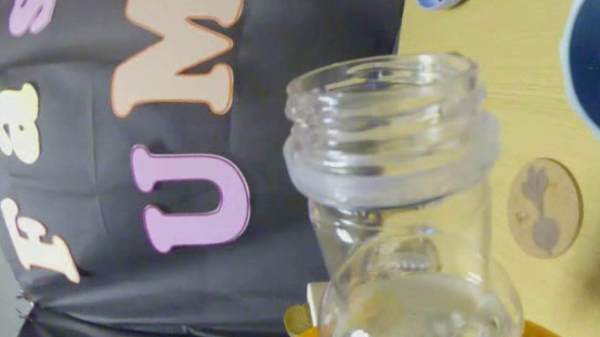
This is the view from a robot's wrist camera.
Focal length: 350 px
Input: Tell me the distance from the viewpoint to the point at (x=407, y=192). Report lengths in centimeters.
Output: 6.7 cm
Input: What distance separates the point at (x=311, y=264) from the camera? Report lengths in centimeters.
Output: 86.2 cm
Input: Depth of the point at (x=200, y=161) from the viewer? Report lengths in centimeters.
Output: 79.3 cm
